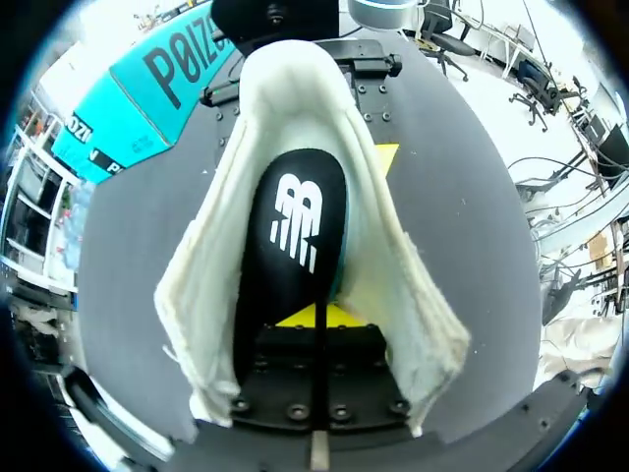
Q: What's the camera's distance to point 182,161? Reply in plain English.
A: 19.9 cm, roughly.
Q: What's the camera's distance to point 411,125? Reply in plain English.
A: 18.7 cm, roughly.
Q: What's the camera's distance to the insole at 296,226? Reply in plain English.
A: 11.4 cm, roughly.
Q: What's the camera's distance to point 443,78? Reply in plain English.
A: 22.6 cm, roughly.
